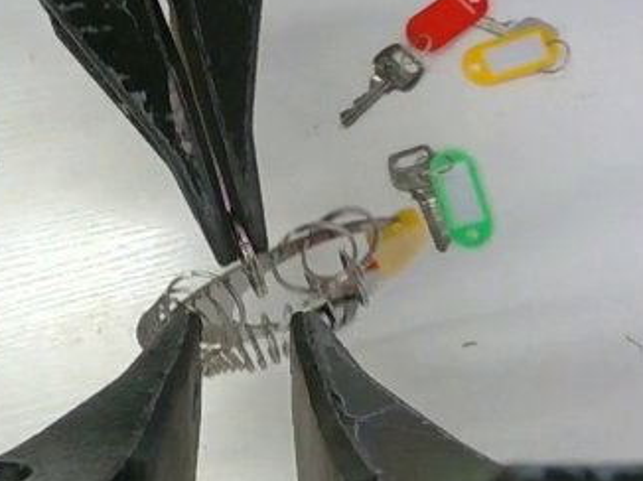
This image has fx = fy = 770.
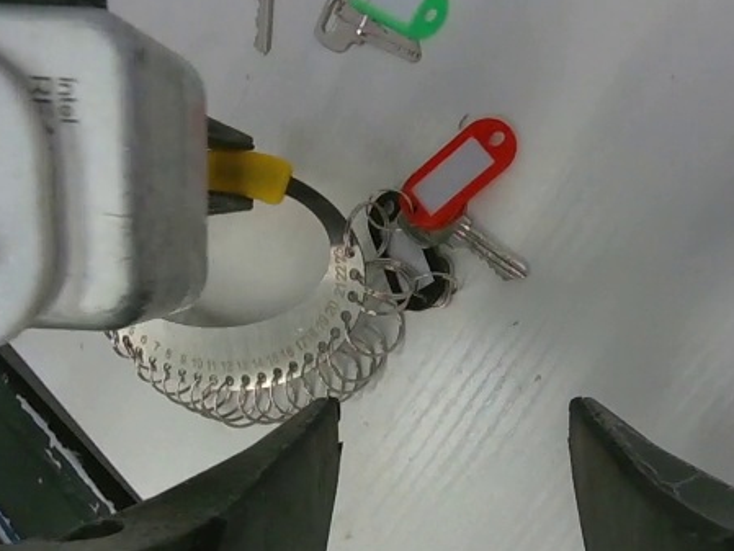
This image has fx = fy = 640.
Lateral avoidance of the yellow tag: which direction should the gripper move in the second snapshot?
Right
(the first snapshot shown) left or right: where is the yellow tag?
Right
